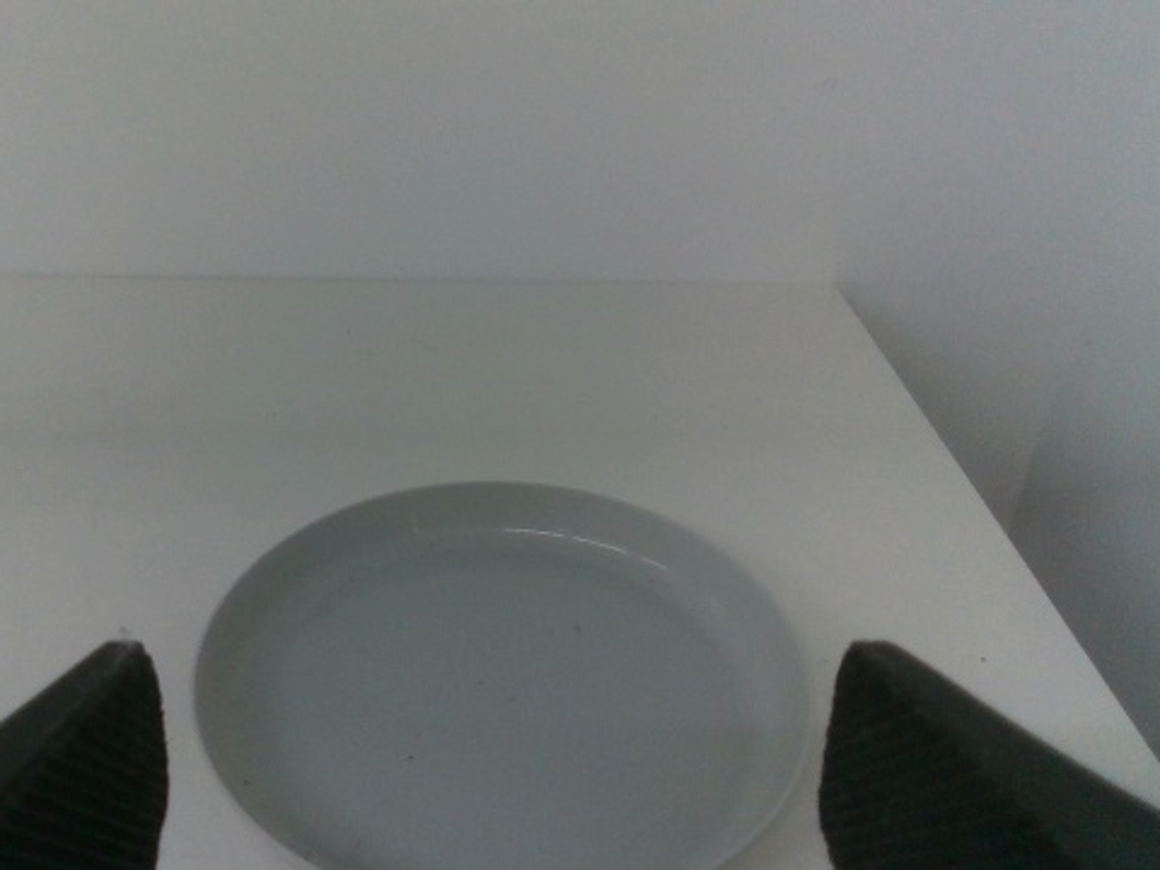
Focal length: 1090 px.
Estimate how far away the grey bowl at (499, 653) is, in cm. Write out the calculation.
Physical size ≈ 18.7 cm
Edges: (196, 676), (808, 676)
Apparent size = 808 - 196 = 612 px
Distance from the camera = focal length · physical size / apparent size = 1090 · 18.7 / 612 = 33.3 cm
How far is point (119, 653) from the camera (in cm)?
11.1
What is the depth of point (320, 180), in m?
0.606
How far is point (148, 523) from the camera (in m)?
0.425
